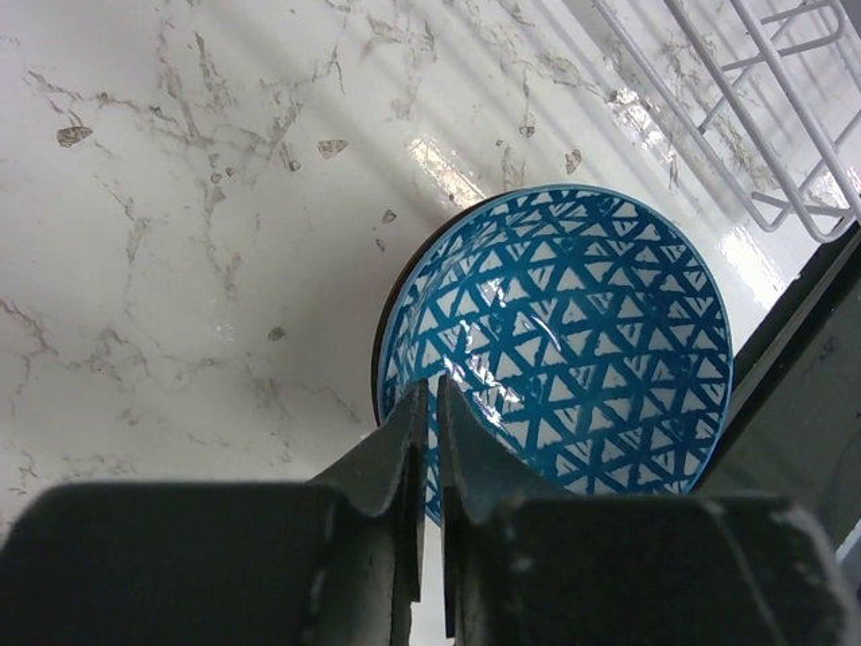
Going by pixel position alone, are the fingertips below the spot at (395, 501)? No.
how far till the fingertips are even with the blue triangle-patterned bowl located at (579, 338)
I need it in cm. 4.5 centimeters.
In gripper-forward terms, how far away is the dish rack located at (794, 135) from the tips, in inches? 6.4 inches.
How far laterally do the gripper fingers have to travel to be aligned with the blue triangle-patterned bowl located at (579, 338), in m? 0.056 meters to the right.
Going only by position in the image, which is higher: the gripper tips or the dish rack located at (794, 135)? The dish rack located at (794, 135).
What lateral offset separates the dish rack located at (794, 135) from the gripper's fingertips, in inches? 7.2 inches to the right.
